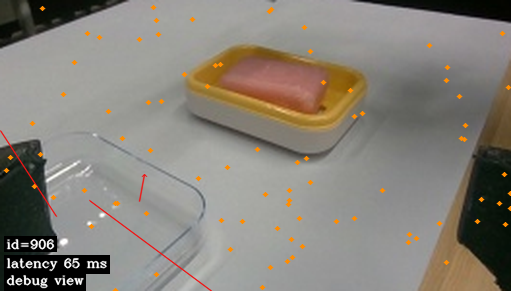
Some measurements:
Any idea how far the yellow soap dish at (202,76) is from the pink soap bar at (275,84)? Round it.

About 0.07 m

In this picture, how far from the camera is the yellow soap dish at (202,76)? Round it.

About 0.35 m

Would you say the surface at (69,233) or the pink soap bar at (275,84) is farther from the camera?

The pink soap bar at (275,84)

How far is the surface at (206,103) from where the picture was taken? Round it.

About 0.33 m

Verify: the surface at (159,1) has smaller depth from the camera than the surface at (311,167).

No

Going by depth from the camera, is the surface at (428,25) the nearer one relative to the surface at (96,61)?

No

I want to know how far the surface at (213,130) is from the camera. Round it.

About 0.34 m

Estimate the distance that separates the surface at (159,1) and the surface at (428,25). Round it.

About 0.38 m

